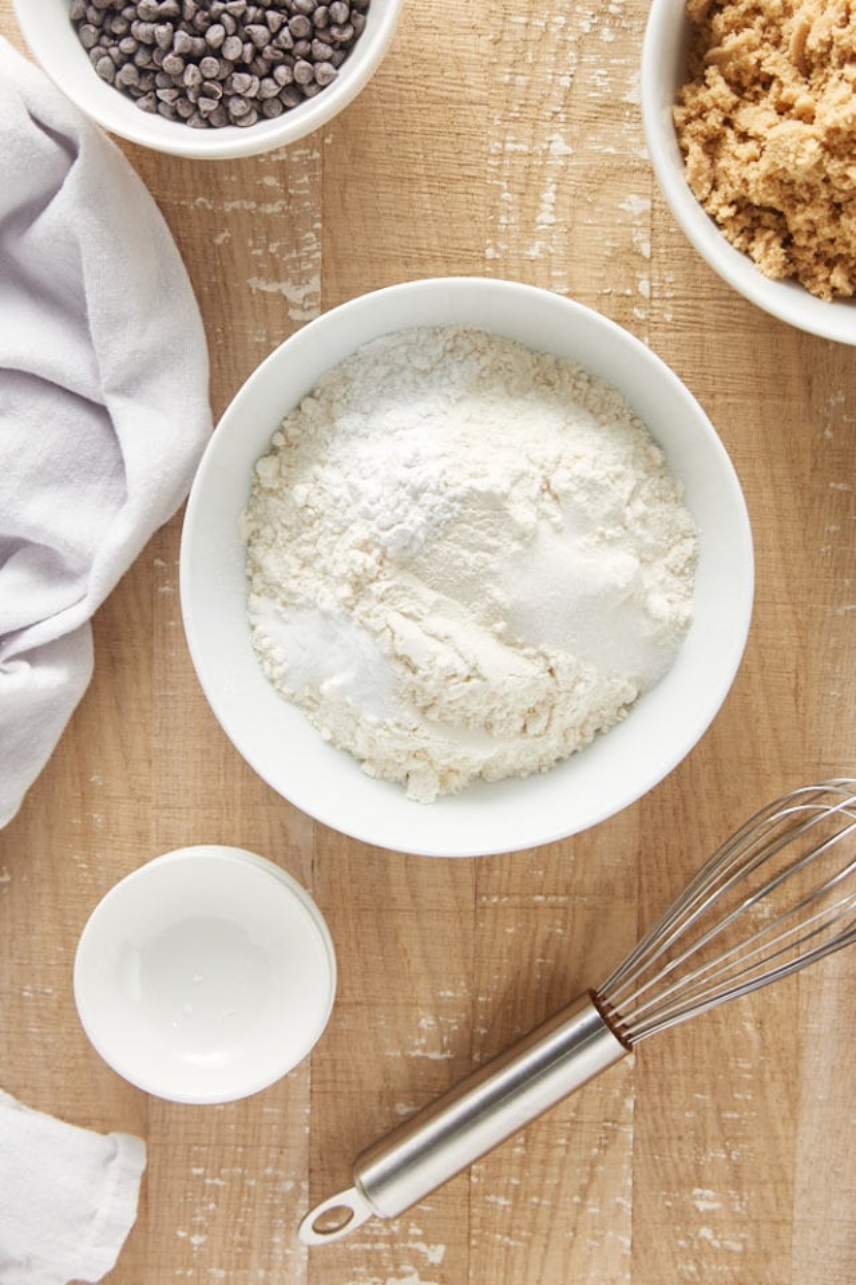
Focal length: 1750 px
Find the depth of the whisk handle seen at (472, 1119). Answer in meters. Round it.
0.63 m.
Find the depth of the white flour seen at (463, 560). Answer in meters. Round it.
0.57 m.
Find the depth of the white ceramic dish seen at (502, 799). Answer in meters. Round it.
0.61 m.
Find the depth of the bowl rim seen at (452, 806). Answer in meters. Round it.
0.61 m.
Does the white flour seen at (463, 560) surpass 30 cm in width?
No.
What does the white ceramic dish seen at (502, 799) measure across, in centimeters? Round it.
19 cm.
